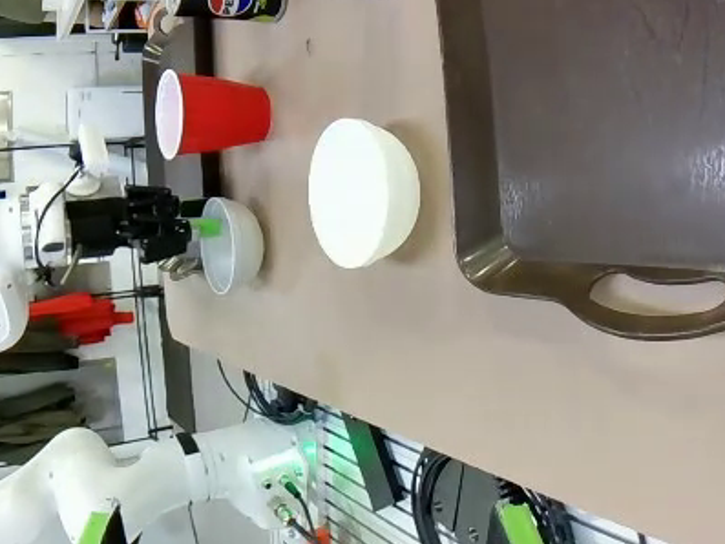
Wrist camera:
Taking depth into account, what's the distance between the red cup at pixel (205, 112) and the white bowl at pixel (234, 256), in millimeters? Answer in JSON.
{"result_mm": 169}
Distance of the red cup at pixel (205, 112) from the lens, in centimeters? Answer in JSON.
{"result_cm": 64.3}
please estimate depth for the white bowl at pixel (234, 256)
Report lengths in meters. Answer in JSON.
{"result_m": 0.737}
